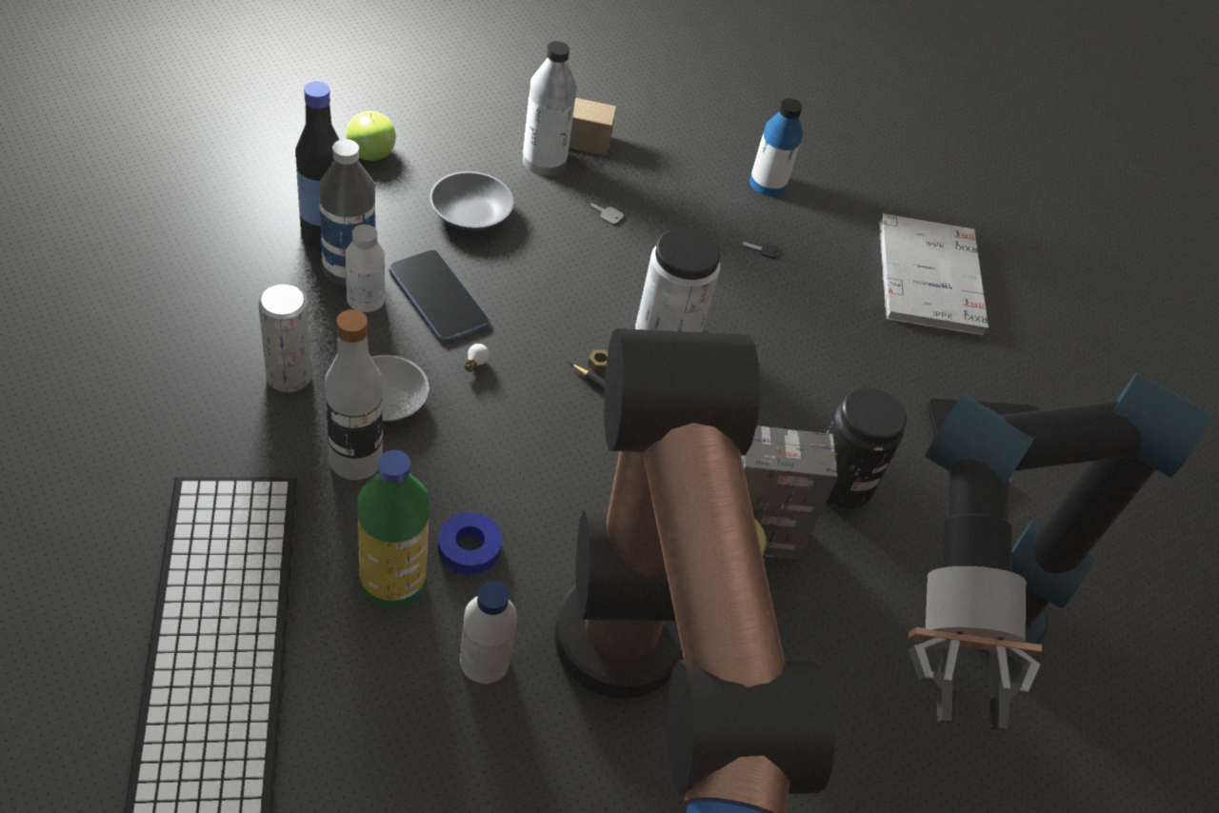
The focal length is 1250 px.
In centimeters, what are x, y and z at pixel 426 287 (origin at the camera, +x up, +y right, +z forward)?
(15.2, -23.6, 161.0)

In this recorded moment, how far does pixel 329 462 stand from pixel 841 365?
26.26 inches

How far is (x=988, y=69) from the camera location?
213.0cm

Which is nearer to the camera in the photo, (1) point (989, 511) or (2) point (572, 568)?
(1) point (989, 511)

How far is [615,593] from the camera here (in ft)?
3.824

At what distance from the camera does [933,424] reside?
1.583 meters

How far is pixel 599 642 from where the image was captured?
1.273m

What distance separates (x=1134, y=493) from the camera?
116.0 cm

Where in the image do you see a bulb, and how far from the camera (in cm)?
(476, 356), 153.0 cm

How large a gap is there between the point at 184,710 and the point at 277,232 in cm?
68.8

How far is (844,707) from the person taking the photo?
131.7cm

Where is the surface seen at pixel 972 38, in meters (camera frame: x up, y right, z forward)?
(0.642, 0.634, 2.185)

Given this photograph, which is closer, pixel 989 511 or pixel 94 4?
pixel 989 511

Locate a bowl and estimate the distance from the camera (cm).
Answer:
(471, 200), 173.4 cm

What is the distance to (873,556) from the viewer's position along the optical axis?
1.447 metres

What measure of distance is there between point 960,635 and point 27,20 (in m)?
1.607

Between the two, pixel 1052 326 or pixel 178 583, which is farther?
pixel 1052 326

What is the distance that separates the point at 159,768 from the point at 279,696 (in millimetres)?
125

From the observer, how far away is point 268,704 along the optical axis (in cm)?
121.4
